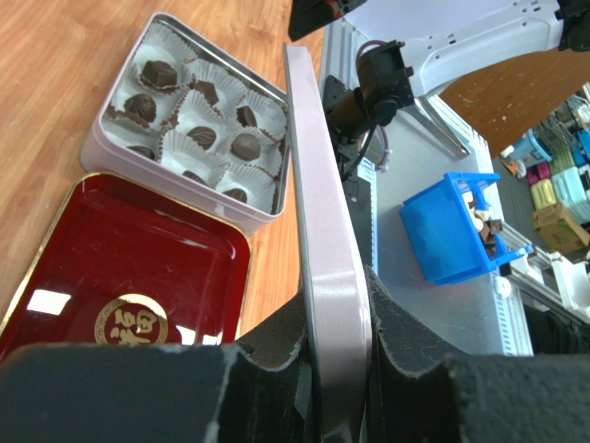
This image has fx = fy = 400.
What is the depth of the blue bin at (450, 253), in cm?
58.0
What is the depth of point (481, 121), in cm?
259.2
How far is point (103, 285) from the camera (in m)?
0.320
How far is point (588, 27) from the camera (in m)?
0.473
